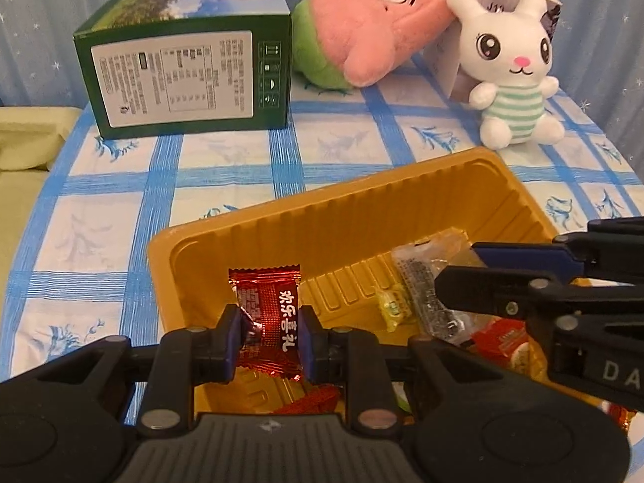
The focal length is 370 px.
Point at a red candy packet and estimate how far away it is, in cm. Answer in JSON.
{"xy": [267, 293], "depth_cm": 15.5}
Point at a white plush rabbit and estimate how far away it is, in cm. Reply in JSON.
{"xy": [504, 48], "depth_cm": 30.2}
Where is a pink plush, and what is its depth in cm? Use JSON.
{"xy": [368, 26], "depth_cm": 35.4}
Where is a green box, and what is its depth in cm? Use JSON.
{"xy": [189, 50], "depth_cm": 30.3}
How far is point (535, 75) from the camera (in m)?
0.306
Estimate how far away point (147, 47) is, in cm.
29.5
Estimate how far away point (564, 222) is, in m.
0.304
